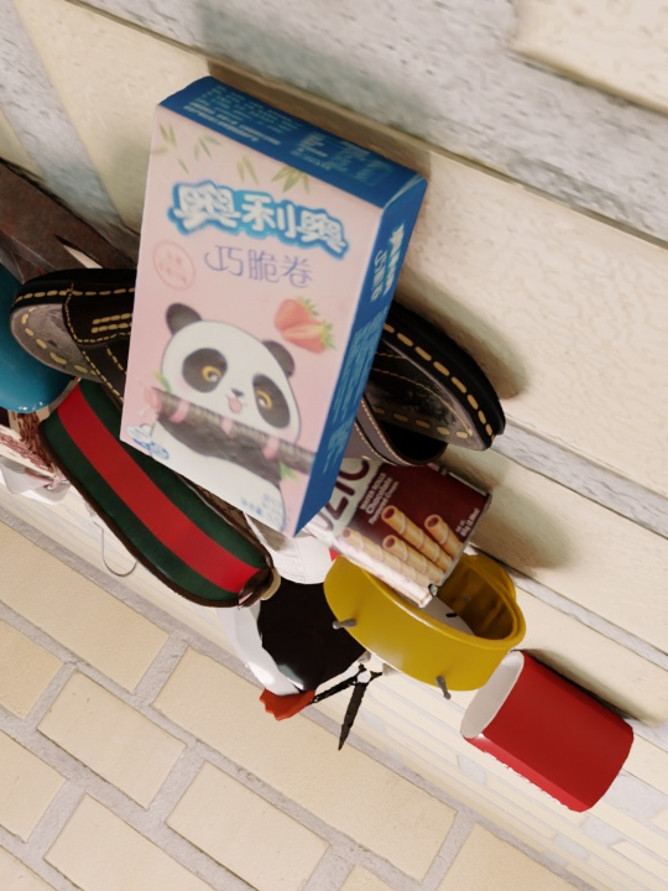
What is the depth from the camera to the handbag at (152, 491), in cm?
66.0
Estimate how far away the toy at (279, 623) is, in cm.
88.9
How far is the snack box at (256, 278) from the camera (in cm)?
41.3
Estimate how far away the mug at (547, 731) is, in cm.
87.2
